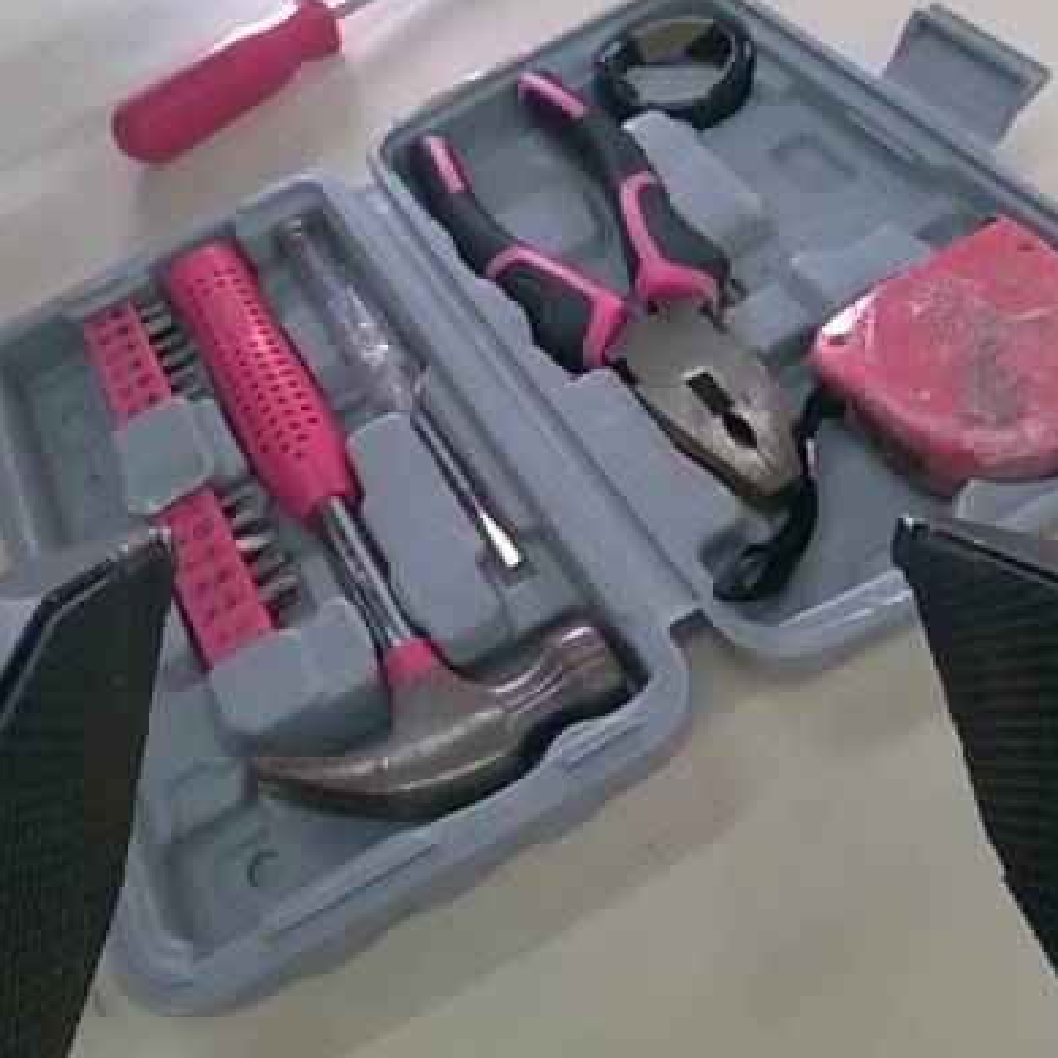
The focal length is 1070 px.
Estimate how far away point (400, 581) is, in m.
0.229
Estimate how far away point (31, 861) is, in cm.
6.8
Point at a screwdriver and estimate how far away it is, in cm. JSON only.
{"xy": [193, 101], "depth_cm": 36.4}
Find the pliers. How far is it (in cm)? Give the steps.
Pixel: (693, 373)
Edge pixels: (553, 356), (704, 237)
Apparent size = sqrt((704 - 553)^2 + (356 - 237)^2) = 192 px
Real size: about 4.7 cm
Distance = focal length * real size / apparent size = 1070 * 4.7 / 192 = 26.2 cm
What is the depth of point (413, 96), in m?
0.359
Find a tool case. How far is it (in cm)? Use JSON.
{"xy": [845, 174], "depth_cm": 27.0}
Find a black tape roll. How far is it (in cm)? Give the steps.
Pixel: (693, 39)
Edge pixels: (598, 71), (752, 71)
Apparent size = 752 - 598 = 154 px
Real size: about 4.3 cm
Distance = focal length * real size / apparent size = 1070 * 4.3 / 154 = 29.9 cm
